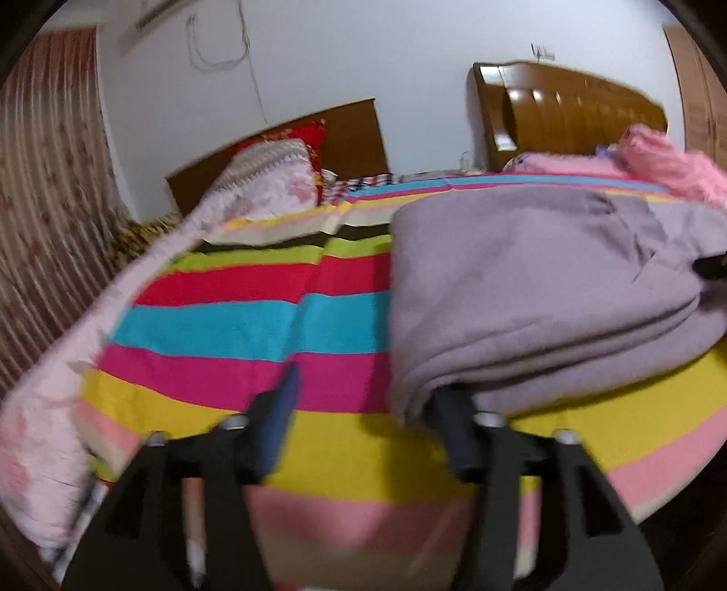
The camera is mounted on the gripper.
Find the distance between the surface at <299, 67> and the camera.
~113.7 centimeters.
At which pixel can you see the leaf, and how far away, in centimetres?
No leaf in this image.
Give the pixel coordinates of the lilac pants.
<536, 282>
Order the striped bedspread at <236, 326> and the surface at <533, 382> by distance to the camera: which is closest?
The surface at <533, 382>.
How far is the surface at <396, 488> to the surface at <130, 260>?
~199.4 centimeters.
